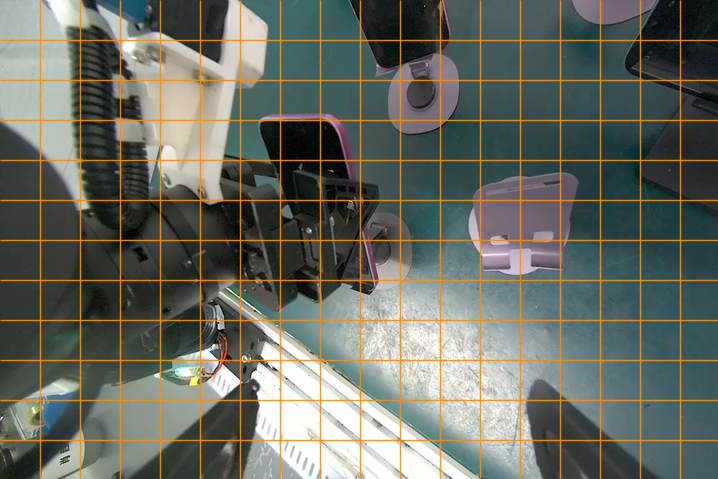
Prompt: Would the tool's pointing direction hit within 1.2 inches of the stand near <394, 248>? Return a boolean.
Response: false

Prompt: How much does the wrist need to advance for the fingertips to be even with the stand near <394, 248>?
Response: 8.4 inches forward.

